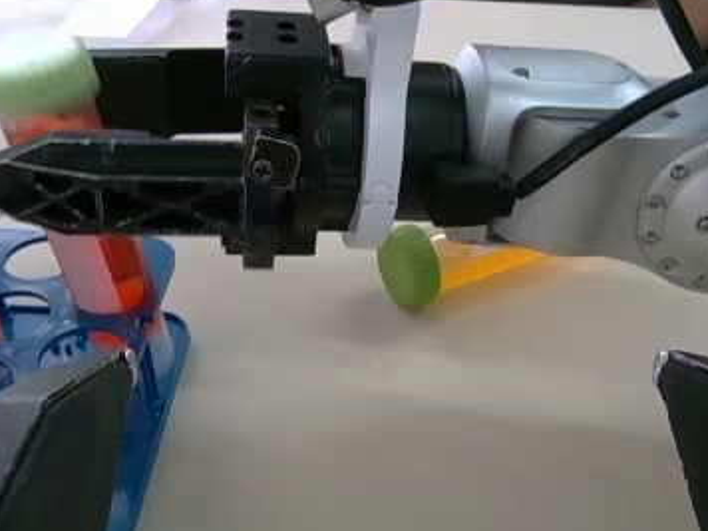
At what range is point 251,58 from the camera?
8.07 inches

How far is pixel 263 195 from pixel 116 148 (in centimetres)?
4.1

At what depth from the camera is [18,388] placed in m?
0.080

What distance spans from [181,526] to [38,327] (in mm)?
84

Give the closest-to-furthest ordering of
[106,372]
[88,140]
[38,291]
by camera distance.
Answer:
[106,372] < [88,140] < [38,291]

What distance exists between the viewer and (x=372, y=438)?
27.9 cm

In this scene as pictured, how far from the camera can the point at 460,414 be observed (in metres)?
0.289

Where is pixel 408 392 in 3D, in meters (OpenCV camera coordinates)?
(0.021, 0.049, 0.299)

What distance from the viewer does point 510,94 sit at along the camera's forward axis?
0.227m

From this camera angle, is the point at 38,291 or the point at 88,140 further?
the point at 38,291

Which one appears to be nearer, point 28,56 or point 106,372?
point 106,372

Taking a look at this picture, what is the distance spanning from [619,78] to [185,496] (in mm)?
190

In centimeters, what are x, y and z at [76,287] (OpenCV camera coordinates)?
(-9.4, 0.8, 26.5)

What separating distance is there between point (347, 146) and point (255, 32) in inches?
1.53

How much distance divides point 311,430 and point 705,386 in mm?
203

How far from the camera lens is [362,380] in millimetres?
305

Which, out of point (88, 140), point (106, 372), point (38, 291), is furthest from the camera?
point (38, 291)

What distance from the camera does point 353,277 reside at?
14.18 inches

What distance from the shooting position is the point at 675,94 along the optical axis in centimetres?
21.8

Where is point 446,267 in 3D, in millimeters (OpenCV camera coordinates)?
(39, 1, 335)

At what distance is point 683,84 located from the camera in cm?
21.8

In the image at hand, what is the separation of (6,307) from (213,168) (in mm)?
116
